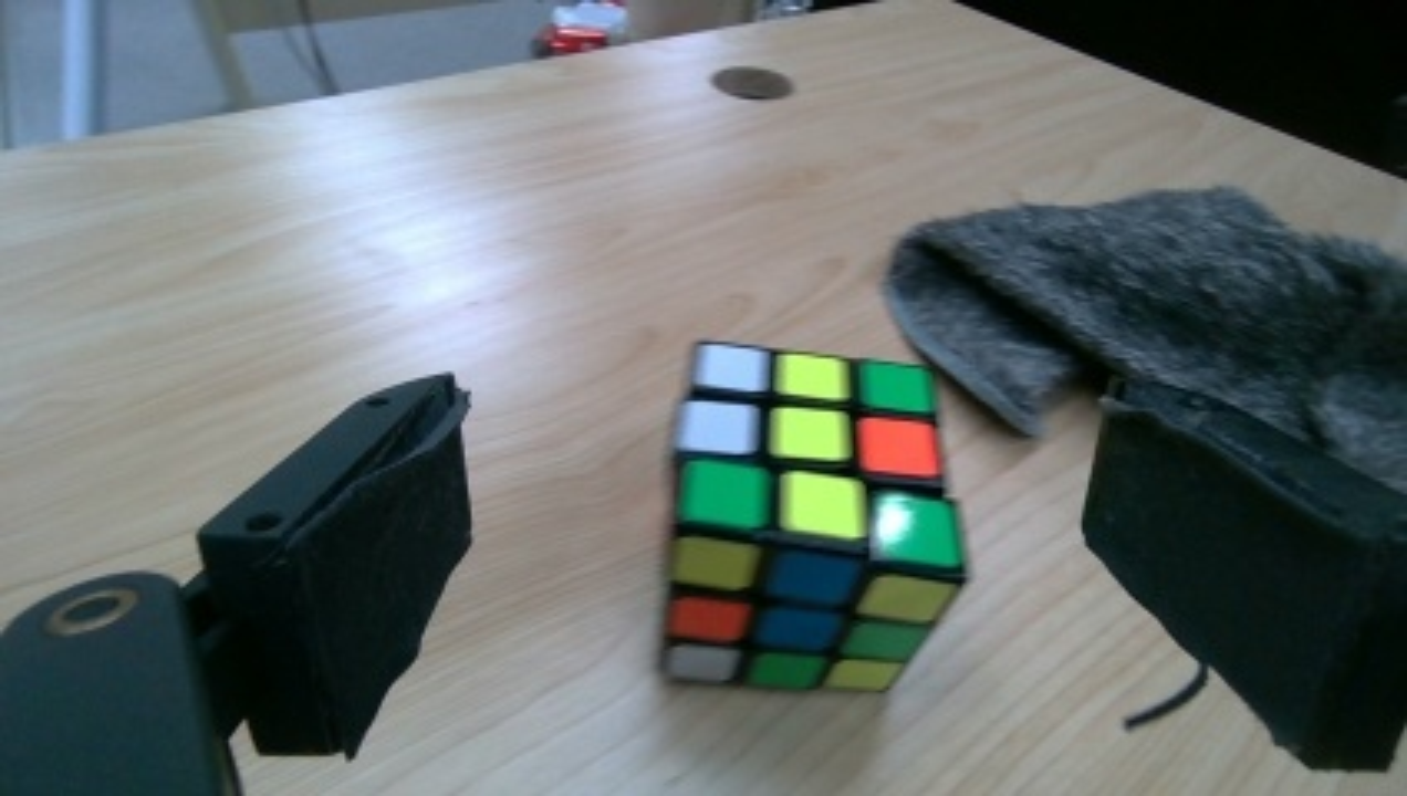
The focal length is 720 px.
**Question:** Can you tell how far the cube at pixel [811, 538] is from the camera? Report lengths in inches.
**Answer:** 5.1

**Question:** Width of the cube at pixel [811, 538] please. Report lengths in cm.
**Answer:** 5.3

